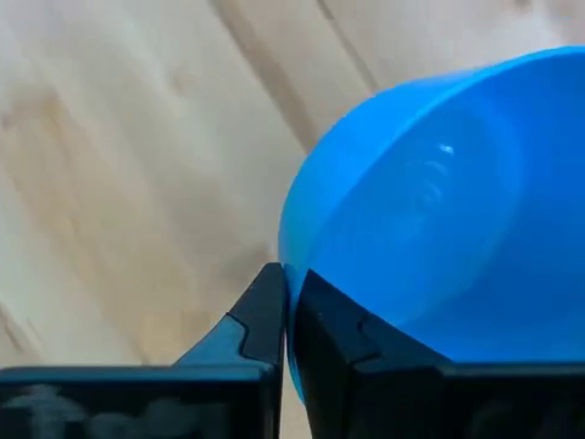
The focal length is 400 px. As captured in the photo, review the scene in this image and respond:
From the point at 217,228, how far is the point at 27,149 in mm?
105

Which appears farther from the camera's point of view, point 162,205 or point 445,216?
point 162,205

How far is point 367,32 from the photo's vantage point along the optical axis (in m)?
0.194

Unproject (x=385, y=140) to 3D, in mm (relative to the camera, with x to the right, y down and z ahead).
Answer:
(19, -16, 82)

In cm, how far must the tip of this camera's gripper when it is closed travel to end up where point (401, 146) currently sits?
6.2

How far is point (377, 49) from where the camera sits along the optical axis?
0.195m

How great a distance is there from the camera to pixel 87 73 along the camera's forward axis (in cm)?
18.7

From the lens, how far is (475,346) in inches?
5.69

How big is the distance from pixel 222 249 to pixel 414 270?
0.094m

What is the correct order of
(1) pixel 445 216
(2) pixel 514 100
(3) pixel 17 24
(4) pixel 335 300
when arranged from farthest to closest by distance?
(3) pixel 17 24, (1) pixel 445 216, (2) pixel 514 100, (4) pixel 335 300

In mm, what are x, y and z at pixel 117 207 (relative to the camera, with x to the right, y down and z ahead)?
(-89, -6, 195)

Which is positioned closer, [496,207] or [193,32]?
[496,207]

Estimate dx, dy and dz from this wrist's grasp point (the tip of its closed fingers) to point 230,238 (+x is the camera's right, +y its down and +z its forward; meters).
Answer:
(-0.032, -0.008, 0.090)

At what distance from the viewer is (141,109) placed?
0.191m

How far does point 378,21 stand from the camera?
19.4 centimetres

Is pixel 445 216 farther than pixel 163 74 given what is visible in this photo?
No

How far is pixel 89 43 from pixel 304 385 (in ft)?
0.615

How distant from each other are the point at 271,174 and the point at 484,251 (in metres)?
0.099

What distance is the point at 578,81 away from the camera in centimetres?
11.1

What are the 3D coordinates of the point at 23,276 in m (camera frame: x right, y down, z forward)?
(-0.141, 0.030, 0.195)

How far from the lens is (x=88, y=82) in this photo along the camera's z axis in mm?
187

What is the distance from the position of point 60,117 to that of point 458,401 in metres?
0.211

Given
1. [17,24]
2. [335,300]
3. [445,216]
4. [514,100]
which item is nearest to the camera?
[335,300]

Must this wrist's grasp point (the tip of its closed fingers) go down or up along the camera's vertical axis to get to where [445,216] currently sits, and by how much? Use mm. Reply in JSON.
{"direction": "up", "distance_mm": 19}

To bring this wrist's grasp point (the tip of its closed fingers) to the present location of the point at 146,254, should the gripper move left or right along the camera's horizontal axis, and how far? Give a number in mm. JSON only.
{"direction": "left", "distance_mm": 75}

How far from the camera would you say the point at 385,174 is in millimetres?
139

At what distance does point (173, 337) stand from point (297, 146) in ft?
0.384
